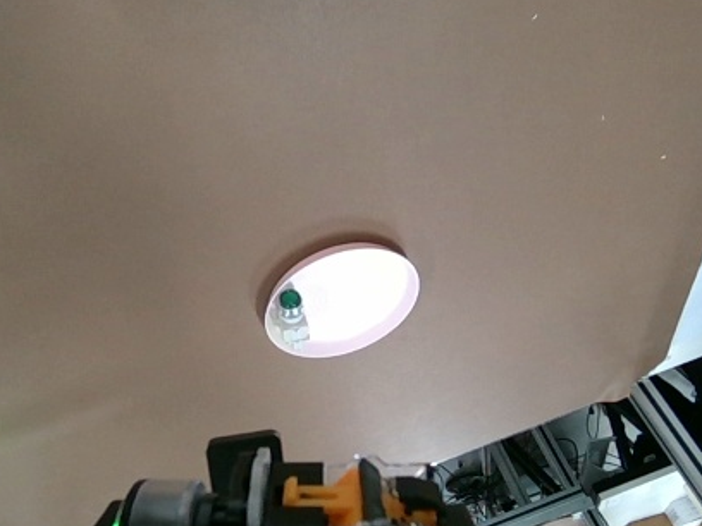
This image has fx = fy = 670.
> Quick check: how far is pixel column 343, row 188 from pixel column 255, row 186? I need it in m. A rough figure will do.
0.09
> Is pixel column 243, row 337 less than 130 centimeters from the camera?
Yep.
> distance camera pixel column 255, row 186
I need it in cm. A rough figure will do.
62
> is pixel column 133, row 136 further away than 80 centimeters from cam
Nope.
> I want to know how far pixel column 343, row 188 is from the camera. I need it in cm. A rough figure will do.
66
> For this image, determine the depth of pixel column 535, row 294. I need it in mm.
904
